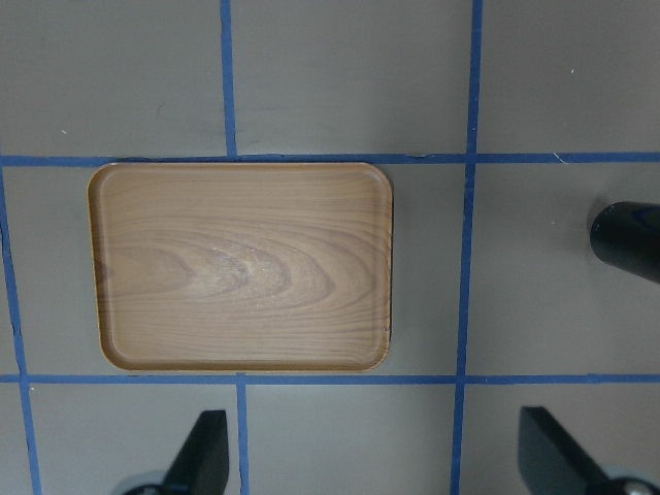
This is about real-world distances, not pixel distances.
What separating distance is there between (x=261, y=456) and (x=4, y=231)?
0.370 m

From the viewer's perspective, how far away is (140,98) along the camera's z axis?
1.556 feet

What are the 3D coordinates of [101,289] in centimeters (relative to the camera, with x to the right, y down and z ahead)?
(-24.8, 4.6, 50.8)

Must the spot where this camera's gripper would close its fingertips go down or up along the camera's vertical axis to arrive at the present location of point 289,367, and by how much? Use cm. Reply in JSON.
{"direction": "down", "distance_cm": 7.5}

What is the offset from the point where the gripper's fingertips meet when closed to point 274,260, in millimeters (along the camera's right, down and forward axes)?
(-75, -44, 341)

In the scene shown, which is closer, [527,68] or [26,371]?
[527,68]

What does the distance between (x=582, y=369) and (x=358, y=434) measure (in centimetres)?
25.8

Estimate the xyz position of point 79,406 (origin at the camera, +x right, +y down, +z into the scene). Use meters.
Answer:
(-0.286, 0.180, 0.535)

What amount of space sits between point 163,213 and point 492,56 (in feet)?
1.199

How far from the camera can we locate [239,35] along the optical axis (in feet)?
1.519

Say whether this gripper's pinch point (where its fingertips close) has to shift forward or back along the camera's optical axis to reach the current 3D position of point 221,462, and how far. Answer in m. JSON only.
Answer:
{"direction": "back", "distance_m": 0.020}

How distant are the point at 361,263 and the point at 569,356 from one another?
0.824 feet

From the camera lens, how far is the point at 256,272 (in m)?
0.504

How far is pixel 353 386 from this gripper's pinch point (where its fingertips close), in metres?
0.380

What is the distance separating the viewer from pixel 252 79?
0.470 m

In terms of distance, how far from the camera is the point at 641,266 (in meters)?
0.399

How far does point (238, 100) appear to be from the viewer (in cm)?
47.4

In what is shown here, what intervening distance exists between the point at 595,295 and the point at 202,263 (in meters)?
0.419

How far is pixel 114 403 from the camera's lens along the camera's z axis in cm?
53.4

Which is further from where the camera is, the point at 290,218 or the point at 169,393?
the point at 169,393

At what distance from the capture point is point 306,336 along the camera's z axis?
51.7 cm

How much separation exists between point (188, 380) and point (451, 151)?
374mm

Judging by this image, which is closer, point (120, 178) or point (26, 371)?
point (120, 178)

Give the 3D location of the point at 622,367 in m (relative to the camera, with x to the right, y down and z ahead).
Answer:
(0.316, 0.133, 0.523)

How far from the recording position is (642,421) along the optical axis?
53.4 cm
